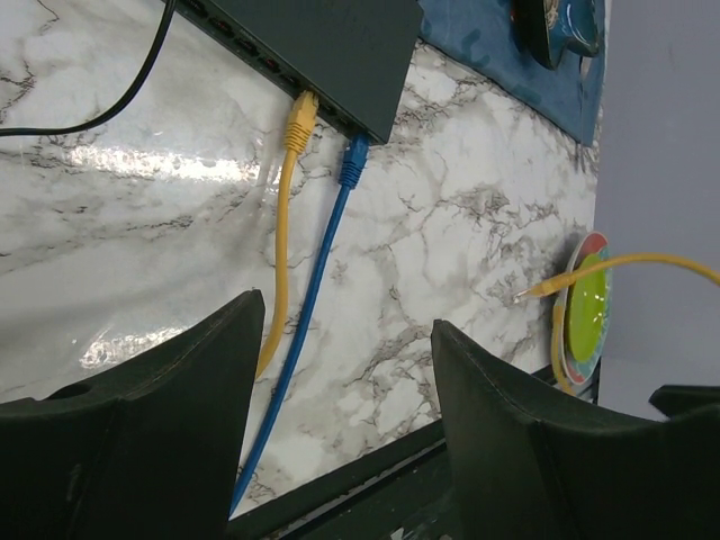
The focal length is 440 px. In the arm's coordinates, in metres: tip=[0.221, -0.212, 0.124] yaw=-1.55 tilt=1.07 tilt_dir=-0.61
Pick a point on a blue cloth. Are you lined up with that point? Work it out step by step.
Blue cloth: pixel (474, 30)
Where the gripper would land if lowered vertically: (192, 299)
Error right in the picture ≈ 0.240 m
Error up in the picture ≈ 0.202 m
Picture right, in the arm's axes = (cos(yaw), sin(yaw)) = (cos(-1.55), sin(-1.55)) = (0.021, -1.000)
Picture up, in the arm's axes = (-sin(yaw), cos(yaw)) = (1.000, 0.021)
Move = error right × picture right + error up × picture up = 0.240 × (0.021, -1.000) + 0.202 × (1.000, 0.021) = (0.207, -0.236) m
Goal = tip + move = (0.221, -0.212) + (0.207, -0.236) = (0.428, -0.448) m
Length of the move = √(0.207² + (-0.236)²) = 0.314 m
Lined up (within 0.02 m)? 0.314 ≥ 0.02, so no
